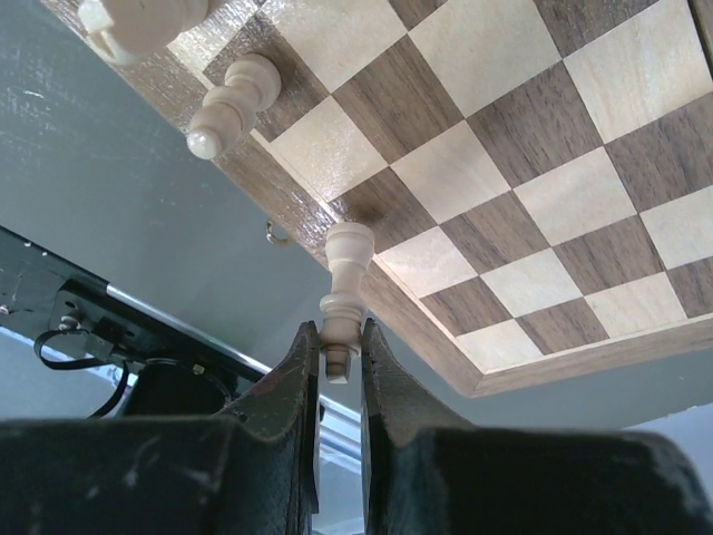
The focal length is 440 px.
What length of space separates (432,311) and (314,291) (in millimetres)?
74

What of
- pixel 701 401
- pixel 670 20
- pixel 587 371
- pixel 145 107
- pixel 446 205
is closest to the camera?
pixel 670 20

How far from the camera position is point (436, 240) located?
17.0 cm

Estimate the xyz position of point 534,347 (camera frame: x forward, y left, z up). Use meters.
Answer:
(0.204, -0.084, -0.036)

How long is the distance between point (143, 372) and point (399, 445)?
0.291 metres

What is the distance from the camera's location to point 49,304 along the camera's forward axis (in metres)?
0.296

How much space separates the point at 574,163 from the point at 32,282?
0.318 metres

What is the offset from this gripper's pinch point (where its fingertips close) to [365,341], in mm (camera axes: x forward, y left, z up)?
(-28, -6, 1)

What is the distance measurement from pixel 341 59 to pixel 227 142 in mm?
44

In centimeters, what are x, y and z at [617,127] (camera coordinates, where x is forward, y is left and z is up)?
(12.7, -7.7, 4.2)

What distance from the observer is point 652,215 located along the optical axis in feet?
0.475

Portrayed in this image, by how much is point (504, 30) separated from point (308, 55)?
5.6cm

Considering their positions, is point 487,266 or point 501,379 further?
point 501,379

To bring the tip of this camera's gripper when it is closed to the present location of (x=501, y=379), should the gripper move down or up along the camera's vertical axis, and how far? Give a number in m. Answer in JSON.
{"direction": "down", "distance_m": 0.036}

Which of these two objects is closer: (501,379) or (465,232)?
(465,232)

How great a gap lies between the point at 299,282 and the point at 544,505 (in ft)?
0.709

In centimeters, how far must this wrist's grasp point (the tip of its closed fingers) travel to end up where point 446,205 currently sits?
5.8

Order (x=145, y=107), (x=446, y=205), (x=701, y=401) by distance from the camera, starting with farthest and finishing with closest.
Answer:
(x=701, y=401)
(x=145, y=107)
(x=446, y=205)

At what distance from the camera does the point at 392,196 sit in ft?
0.524

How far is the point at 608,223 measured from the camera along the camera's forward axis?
0.150m

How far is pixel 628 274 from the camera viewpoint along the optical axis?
0.164 metres

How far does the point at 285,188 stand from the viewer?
16.7 cm

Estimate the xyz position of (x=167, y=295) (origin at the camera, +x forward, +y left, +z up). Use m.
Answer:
(0.274, 0.119, -0.016)

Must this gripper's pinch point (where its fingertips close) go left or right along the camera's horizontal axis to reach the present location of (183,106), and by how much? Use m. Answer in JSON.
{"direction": "left", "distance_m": 0.056}

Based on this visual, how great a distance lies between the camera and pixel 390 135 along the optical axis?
14.3cm

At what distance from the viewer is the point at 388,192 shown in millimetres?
159

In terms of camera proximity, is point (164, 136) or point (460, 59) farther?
point (164, 136)
